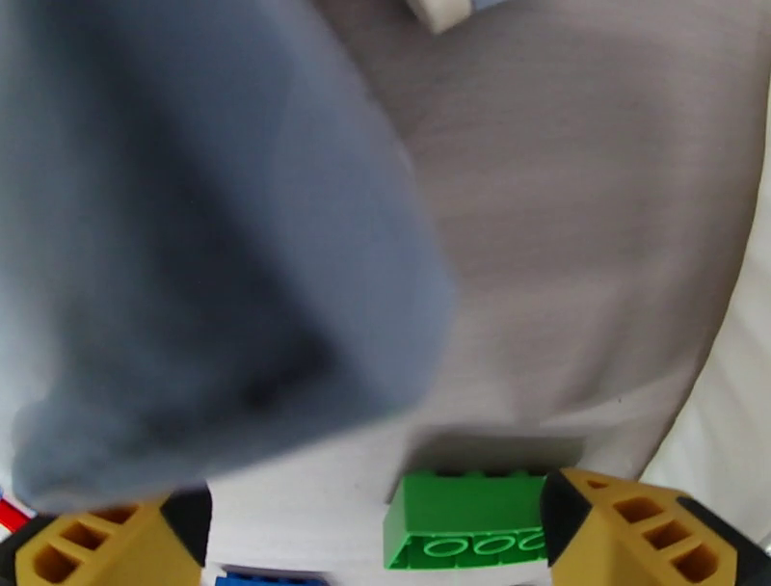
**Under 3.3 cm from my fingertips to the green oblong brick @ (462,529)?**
Yes

